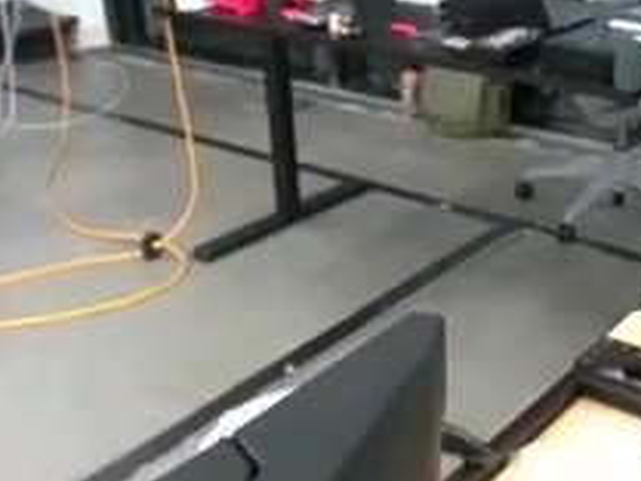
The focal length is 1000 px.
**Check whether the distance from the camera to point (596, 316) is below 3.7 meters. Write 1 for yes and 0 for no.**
1

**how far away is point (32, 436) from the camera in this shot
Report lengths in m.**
approximately 2.51 meters

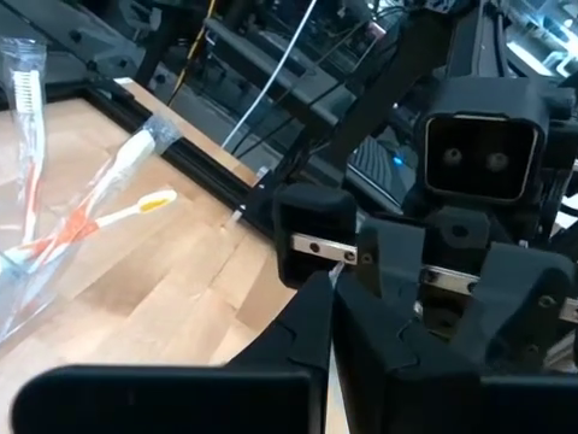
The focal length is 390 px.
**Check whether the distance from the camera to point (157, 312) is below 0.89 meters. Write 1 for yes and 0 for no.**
1

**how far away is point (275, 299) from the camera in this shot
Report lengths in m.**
approximately 0.54 meters

